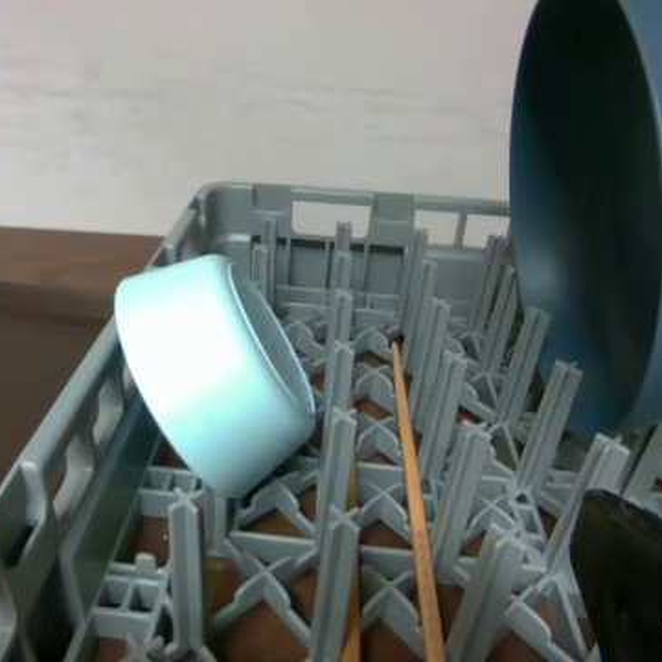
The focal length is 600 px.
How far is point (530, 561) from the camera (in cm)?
27.0
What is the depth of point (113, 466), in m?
0.26
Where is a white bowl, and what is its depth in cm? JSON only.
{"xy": [221, 379], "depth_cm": 23.8}
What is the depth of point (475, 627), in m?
0.22
